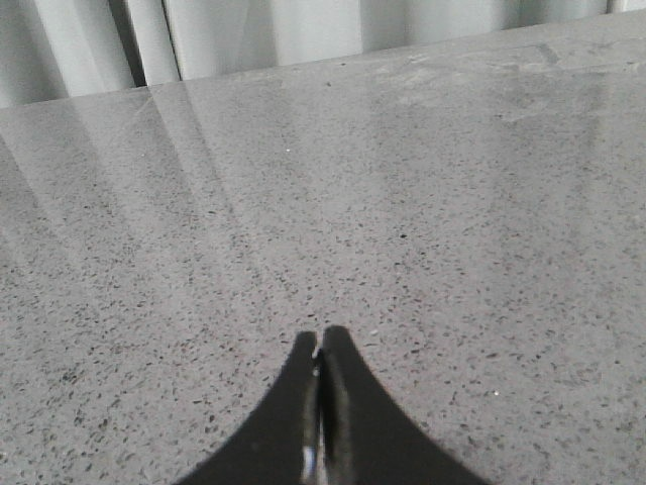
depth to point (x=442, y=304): 21.5 centimeters
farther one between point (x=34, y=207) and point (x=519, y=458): point (x=34, y=207)
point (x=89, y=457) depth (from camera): 17.6 centimeters
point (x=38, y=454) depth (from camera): 18.0 centimeters
